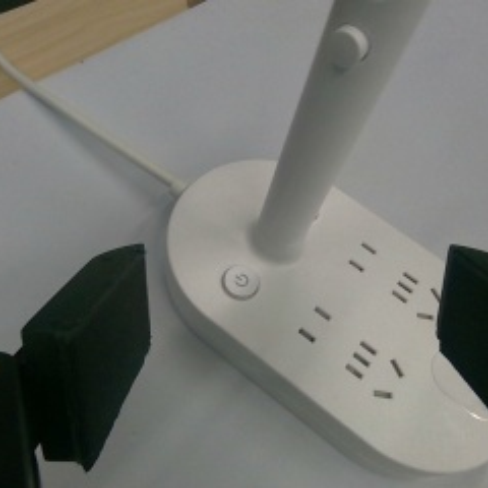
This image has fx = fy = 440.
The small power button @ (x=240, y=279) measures 16 mm across.
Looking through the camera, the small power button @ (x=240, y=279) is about 191 mm away.
